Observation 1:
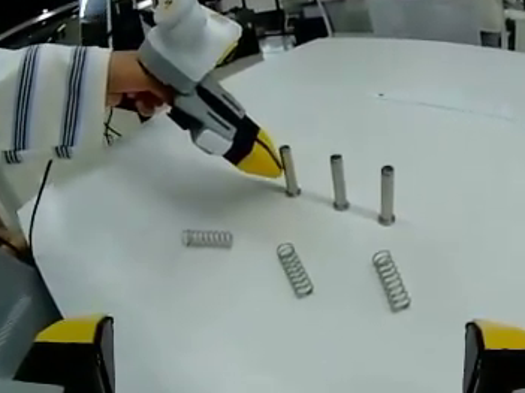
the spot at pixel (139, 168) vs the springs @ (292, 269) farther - The spot at pixel (139, 168)
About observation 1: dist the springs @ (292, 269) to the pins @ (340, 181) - 4 inches
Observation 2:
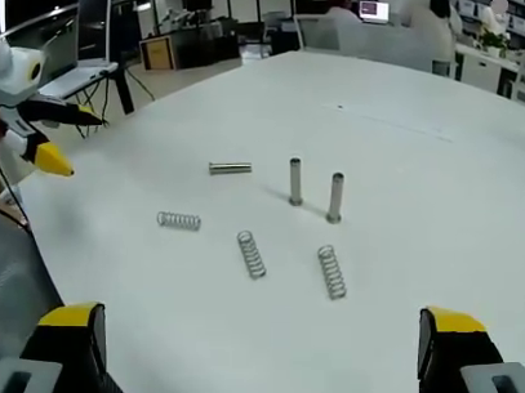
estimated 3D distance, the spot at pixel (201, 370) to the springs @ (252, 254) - 5 inches
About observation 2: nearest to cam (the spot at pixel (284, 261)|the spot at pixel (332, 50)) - The spot at pixel (284, 261)
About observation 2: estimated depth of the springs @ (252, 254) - 10 inches
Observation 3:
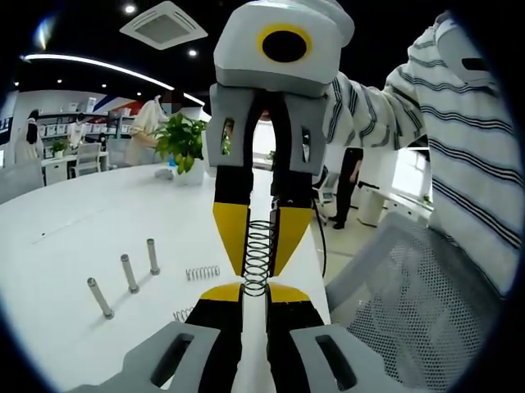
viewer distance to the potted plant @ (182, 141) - 25 inches
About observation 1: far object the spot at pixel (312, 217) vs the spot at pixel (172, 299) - The spot at pixel (312, 217)
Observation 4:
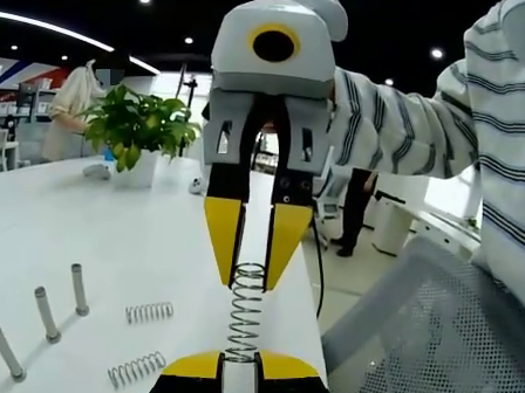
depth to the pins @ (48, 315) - 5 inches
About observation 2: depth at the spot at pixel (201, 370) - 7 inches
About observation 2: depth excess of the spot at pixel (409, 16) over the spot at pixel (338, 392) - 66 inches
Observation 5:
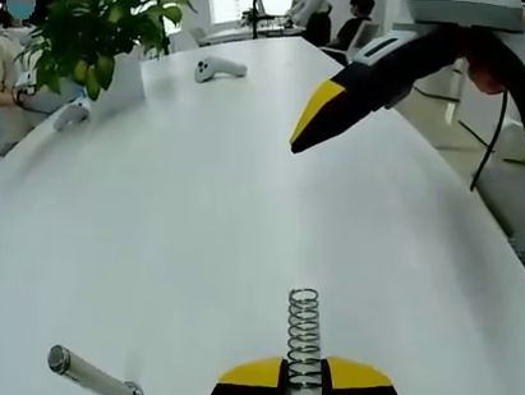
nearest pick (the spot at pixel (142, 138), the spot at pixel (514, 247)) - The spot at pixel (514, 247)
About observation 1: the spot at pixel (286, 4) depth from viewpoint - 180 inches
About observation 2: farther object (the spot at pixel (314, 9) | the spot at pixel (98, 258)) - The spot at pixel (314, 9)
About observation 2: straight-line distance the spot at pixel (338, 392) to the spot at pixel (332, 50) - 94 inches
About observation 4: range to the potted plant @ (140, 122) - 25 inches
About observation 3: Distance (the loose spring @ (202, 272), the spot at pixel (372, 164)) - 183 inches
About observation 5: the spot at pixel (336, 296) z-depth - 5 inches
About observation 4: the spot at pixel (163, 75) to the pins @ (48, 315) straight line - 247 inches
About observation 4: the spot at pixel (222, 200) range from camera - 5 inches
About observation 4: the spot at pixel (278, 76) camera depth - 6 inches
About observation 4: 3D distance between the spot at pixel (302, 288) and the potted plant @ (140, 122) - 24 inches
